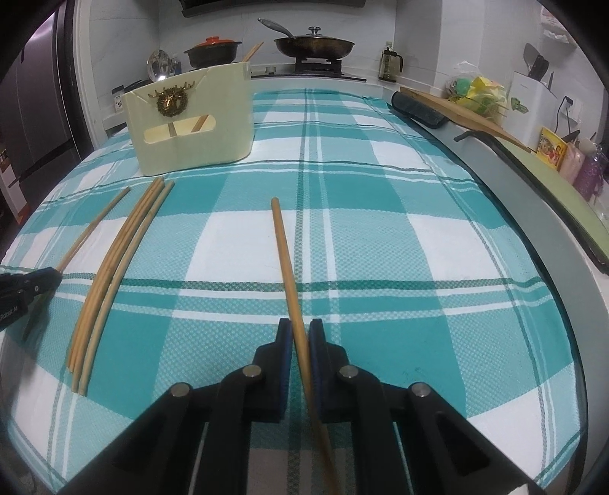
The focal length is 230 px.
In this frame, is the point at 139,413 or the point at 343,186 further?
the point at 343,186

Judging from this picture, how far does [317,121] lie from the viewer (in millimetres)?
370

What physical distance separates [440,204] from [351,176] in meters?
0.10

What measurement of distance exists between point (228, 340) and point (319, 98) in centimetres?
65.5

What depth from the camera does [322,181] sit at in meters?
0.23

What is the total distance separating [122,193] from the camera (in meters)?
0.23

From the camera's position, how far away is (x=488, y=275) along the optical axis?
150 millimetres

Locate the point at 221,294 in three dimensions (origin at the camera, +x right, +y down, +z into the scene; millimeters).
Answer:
(-50, 20, 142)

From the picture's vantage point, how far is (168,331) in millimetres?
123

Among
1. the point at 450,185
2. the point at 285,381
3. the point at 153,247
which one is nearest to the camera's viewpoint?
the point at 285,381

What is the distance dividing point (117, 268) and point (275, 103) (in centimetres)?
52.0

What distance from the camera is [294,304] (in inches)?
5.35

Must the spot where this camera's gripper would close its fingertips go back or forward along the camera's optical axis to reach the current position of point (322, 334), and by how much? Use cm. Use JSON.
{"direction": "back", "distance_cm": 2.3}

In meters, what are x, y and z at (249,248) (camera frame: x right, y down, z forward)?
(-0.037, -0.011, 0.168)

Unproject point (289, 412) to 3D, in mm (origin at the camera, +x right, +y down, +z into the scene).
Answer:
(-5, 73, 98)

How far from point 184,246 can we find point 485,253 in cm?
26.1

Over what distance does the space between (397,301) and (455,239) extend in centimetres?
9.8

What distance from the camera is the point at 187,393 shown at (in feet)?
0.20

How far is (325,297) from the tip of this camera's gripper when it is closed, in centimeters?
2.5

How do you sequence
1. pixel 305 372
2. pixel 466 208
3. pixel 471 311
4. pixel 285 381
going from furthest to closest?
pixel 466 208, pixel 471 311, pixel 305 372, pixel 285 381

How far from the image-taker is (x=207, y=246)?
169mm

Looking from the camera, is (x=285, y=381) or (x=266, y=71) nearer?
(x=285, y=381)

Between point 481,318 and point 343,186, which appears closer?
point 481,318

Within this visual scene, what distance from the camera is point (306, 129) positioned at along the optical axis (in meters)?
0.33

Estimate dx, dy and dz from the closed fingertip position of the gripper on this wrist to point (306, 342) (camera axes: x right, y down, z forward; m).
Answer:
(0.002, 0.005, -0.010)

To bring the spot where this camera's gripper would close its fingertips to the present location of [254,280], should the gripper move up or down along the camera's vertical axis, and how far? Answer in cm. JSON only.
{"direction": "up", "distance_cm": 2.5}

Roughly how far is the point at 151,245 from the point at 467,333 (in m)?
0.25
